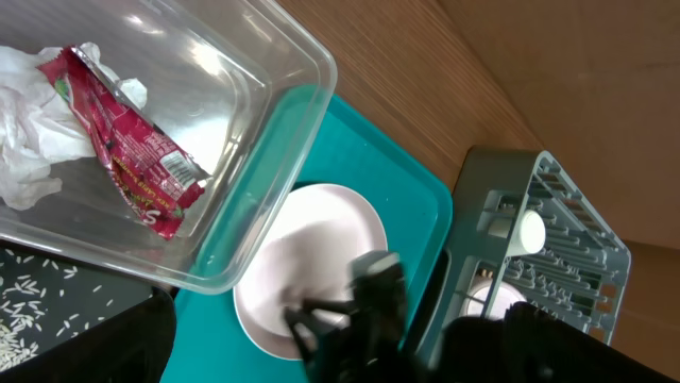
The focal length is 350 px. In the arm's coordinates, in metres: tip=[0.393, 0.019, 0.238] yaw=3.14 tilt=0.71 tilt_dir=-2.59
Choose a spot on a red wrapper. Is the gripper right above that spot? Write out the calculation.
Red wrapper: at (126, 160)
Where the gripper would land: (177, 210)
Gap right in the image ≈ -0.034 m
Gap up in the image ≈ 0.040 m
Image right, in the arm's axes = (cos(yaw), sin(yaw)) = (cos(3.14), sin(3.14)) = (-1.000, 0.002)
Image up, in the arm's axes = (-sin(yaw), cos(yaw)) = (-0.002, -1.000)
Move = gap right × image right + gap up × image up = -0.034 × (-1.000, 0.002) + 0.040 × (-0.002, -1.000) = (0.034, -0.040) m
New position = tip + move = (0.393, 0.019) + (0.034, -0.040) = (0.427, -0.021) m
Length of the move = √(0.034² + (-0.040)²) = 0.052 m
Lined up (within 0.02 m)? 0.052 ≥ 0.02, so no
